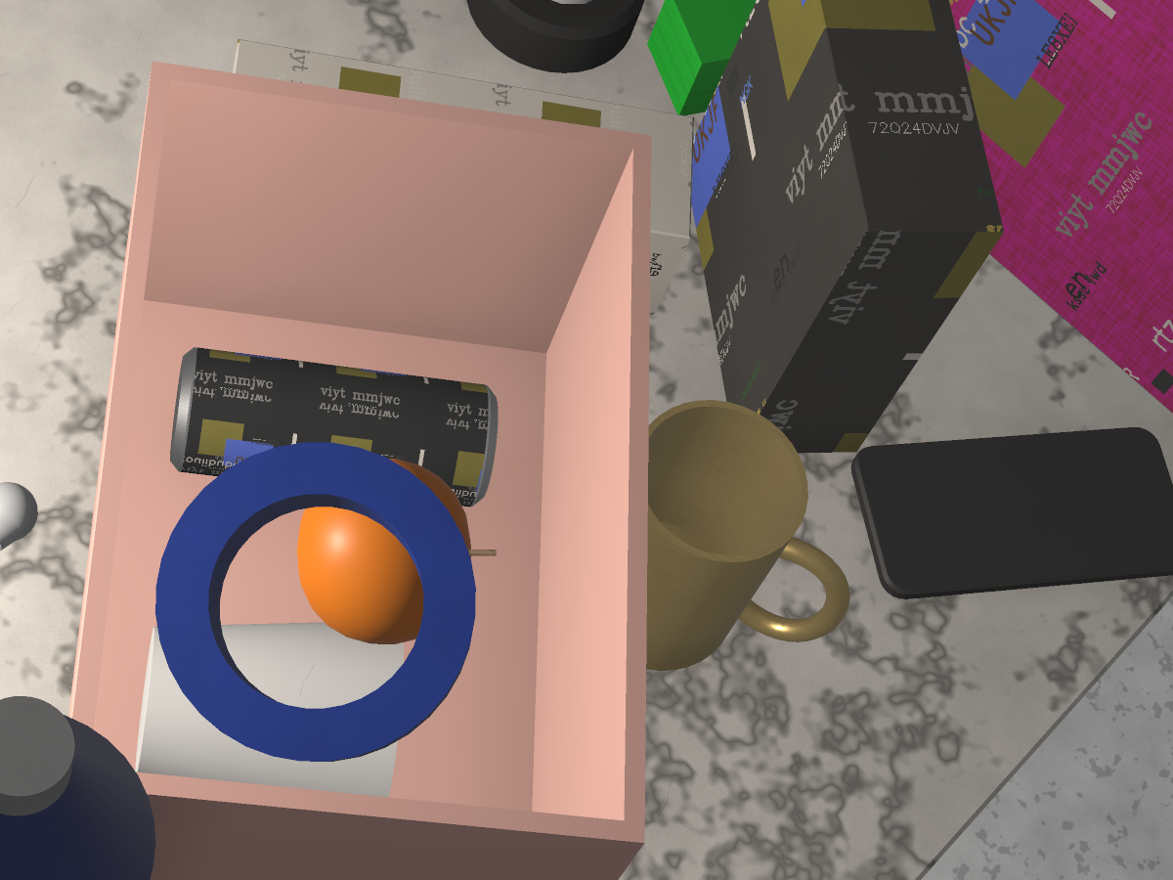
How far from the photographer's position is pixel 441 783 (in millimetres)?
1098

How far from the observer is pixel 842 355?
3.725 feet

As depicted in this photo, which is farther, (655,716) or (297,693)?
(655,716)

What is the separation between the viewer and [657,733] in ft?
3.72

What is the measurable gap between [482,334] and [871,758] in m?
0.26

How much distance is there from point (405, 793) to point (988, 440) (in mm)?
330

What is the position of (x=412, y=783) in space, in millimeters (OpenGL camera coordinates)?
(-72, -142, -1095)

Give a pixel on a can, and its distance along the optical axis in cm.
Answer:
(330, 408), 110.9 cm

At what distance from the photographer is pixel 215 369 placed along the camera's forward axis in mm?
1106

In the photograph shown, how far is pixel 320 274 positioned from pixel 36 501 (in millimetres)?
155

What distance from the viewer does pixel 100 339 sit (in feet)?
3.82

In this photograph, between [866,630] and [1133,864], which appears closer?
[866,630]

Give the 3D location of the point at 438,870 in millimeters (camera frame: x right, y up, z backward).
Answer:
(-53, -155, -954)

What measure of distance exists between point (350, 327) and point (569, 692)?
0.742ft

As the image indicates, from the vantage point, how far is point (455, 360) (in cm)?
119.5

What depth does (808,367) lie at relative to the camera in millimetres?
1141

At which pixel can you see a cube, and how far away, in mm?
(696,47), 1257 mm

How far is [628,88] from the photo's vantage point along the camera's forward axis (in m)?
1.29

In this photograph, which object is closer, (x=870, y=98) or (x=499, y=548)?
(x=870, y=98)
